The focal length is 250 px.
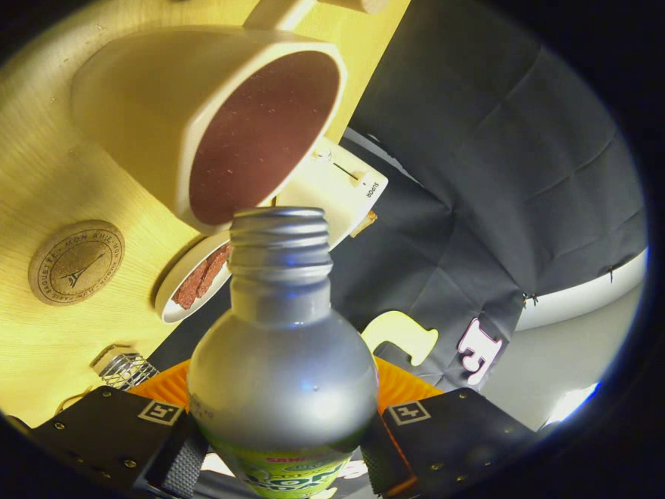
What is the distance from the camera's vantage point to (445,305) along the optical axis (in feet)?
2.85

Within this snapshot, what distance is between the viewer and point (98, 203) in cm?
10.8

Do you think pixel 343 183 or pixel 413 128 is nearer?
pixel 343 183

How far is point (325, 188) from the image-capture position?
0.35 meters

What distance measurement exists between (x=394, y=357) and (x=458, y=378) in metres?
0.44

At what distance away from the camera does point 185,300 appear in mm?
306

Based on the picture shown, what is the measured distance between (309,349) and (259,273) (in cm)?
3.0

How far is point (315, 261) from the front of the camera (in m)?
0.07

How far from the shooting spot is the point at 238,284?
72 mm

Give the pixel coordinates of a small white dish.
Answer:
[192,281]

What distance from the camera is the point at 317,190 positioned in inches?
13.85

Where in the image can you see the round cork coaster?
[75,261]

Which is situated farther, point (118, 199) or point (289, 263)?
point (118, 199)

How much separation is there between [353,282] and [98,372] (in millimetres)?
687

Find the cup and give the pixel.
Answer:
(209, 118)

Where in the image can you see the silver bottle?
[281,377]

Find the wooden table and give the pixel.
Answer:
[1, 174]

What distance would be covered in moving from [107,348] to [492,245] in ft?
4.40

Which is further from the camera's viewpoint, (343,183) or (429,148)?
(429,148)

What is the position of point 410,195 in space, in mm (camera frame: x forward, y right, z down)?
(931, 315, -243)

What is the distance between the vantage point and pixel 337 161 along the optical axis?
1.167ft

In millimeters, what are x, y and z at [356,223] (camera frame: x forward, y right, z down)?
(372, 37, -44)
